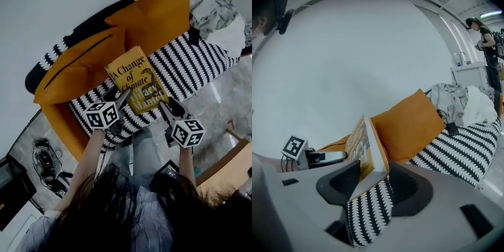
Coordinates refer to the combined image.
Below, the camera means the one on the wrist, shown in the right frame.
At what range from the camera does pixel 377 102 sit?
22.13 inches

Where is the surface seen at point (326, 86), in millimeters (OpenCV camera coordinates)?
(-389, -301, 445)

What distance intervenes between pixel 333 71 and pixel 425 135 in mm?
806

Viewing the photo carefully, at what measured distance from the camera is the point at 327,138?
54.7 centimetres

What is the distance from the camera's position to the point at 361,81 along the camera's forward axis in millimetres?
500

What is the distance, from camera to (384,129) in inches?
17.74

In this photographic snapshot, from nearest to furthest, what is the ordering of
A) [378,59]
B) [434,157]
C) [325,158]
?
[325,158], [434,157], [378,59]

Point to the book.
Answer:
(366, 147)

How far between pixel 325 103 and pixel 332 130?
8.55 inches

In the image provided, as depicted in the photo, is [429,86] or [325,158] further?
[429,86]

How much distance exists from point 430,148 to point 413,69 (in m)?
0.695

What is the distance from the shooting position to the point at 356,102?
1.737ft

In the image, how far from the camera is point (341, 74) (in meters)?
0.453

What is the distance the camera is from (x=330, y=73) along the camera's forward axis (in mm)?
428

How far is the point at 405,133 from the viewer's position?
0.445m

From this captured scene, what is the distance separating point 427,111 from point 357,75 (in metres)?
0.582

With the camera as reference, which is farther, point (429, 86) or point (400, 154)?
point (429, 86)

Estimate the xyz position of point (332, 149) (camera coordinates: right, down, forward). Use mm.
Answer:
(-299, 159, 431)
